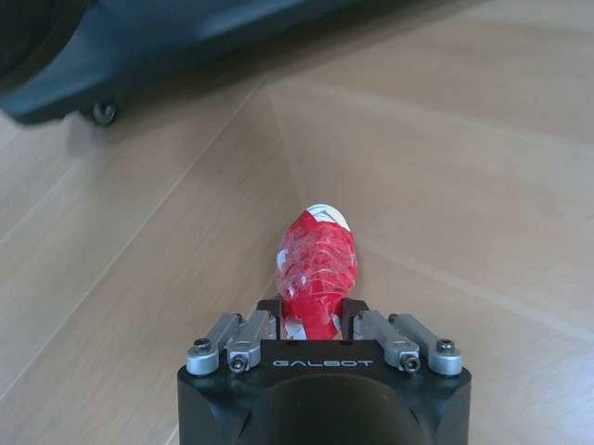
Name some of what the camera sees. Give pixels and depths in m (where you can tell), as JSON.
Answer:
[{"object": "floor", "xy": [464, 167], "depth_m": 0.287}, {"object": "red wrapper", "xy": [317, 269]}]

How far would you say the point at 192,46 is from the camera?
1.095ft

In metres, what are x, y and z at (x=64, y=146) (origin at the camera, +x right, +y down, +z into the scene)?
(-0.269, -0.091, 0.426)

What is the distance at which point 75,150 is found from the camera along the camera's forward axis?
1.372 feet

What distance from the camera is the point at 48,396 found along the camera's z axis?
0.896 ft

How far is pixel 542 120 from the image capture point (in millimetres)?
291

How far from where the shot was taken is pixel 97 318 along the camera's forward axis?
0.297 metres

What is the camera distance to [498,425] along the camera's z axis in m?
0.201

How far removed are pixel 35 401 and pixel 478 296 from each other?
0.330 m

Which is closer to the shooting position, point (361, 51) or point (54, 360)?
point (54, 360)

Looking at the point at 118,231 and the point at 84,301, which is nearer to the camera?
the point at 84,301

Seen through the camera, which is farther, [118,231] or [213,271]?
[118,231]

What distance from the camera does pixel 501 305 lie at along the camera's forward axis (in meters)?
0.231

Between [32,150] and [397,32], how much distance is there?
1.464 feet

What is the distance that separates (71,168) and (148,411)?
0.286 m

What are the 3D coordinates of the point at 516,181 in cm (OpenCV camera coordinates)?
(16.8, -3.2, 27.0)

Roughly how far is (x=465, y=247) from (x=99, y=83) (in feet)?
1.138

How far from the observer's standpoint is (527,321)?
0.731ft
